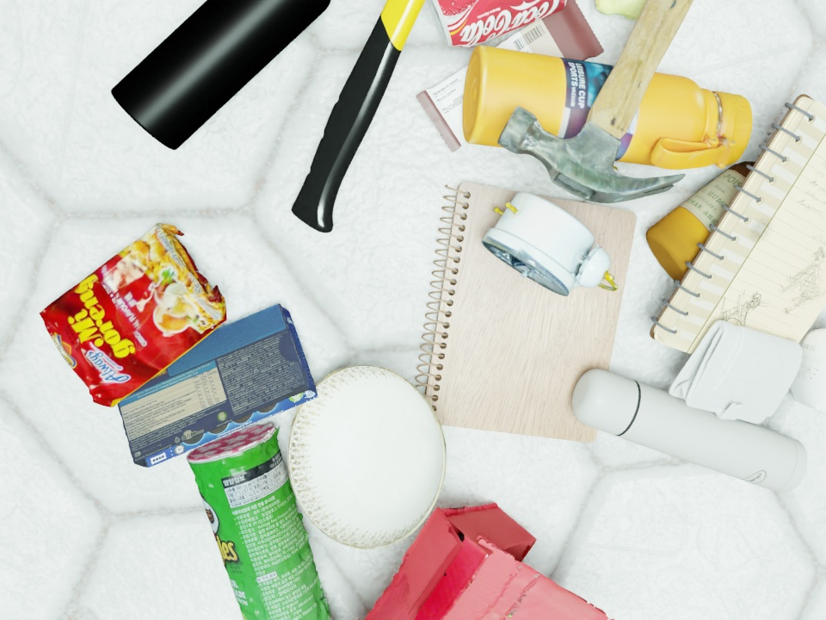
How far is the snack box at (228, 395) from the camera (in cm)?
64.4
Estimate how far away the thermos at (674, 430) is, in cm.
70.5
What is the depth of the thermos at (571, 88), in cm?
64.4
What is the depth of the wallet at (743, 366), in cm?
67.9
